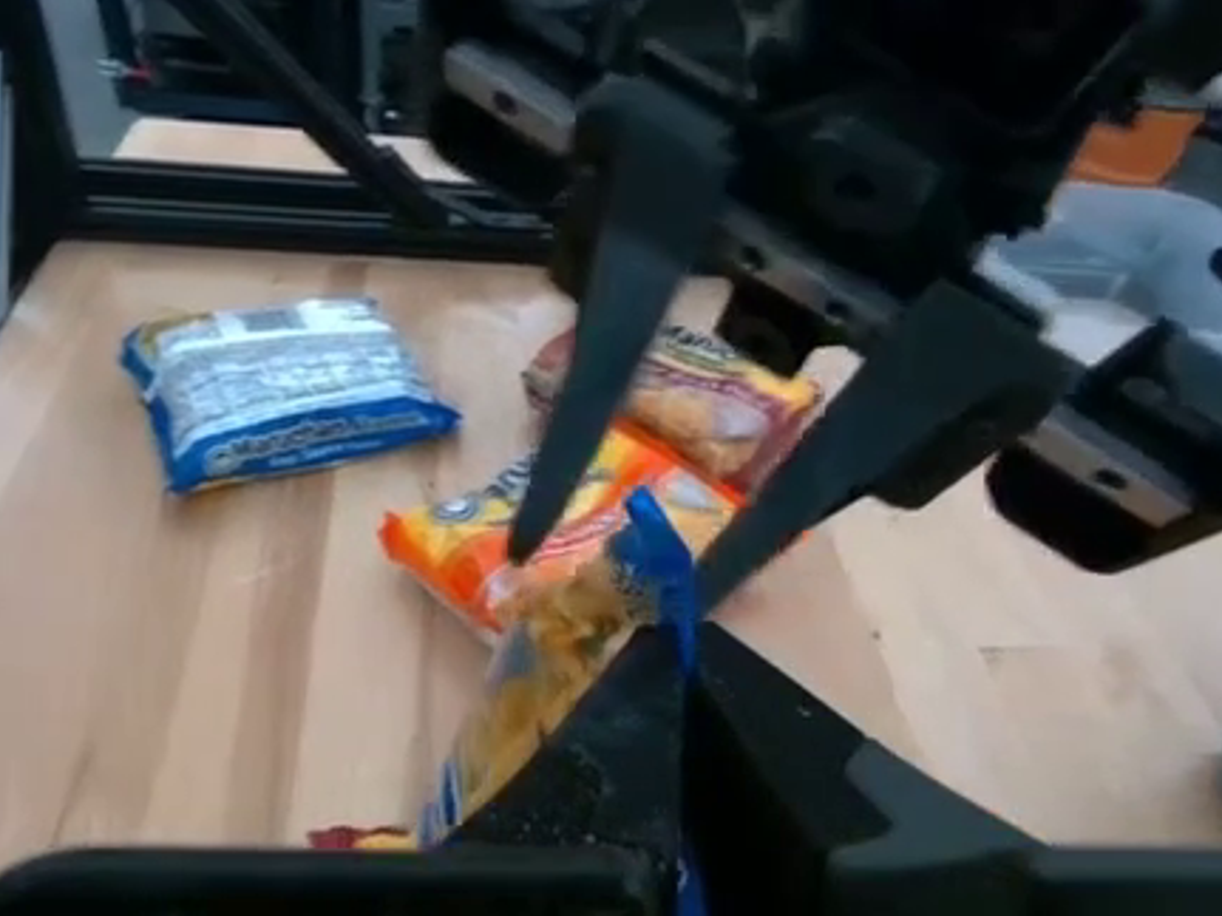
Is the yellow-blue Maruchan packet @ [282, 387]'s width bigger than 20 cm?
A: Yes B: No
B
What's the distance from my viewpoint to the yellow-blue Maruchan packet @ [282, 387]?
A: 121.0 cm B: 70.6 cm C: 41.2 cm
C
